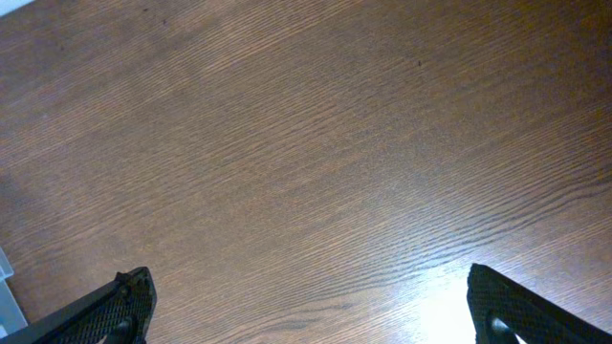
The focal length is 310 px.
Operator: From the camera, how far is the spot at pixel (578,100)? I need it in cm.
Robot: ~30.4 centimetres
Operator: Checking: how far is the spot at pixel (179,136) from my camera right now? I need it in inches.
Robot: ~12.5 inches
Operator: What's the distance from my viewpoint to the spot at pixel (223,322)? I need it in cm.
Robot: ~31.5 centimetres
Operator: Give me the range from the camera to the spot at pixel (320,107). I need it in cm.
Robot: ~31.2 centimetres
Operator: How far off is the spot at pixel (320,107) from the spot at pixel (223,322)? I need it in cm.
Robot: ~24.0 centimetres
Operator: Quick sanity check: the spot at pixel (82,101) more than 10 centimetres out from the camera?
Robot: Yes
